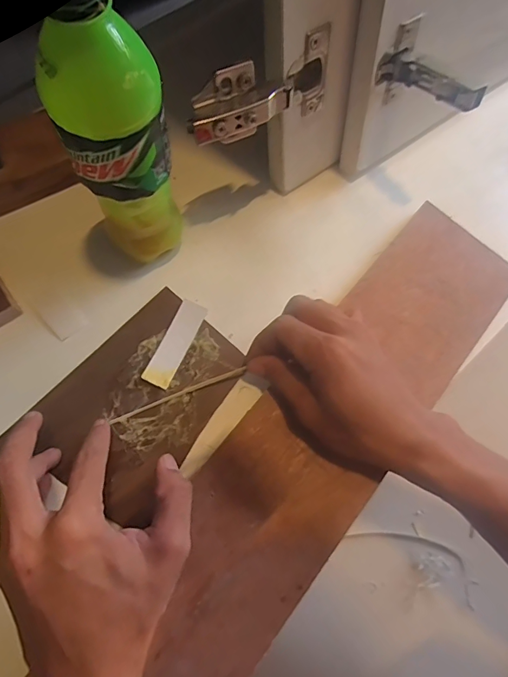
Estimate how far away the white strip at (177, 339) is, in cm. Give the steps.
Endpoints: (196, 303), (153, 385)
True size ≈ 7.6 cm
Size in pixels = sqrt((196 - 153)^2 + (385 - 303)^2) = 93 px
Focal length ≈ 420 px
Depth = focal length * true size / size in pixels = 420 * 7.6 / 93 = 34.3 cm
